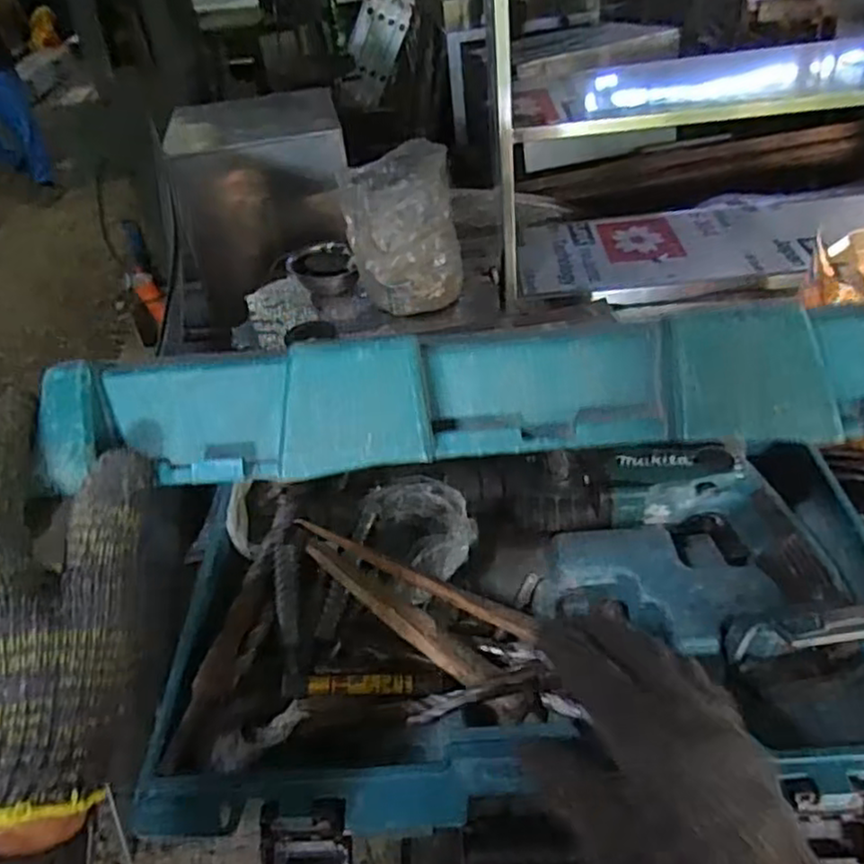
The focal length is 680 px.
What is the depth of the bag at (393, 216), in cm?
118.1
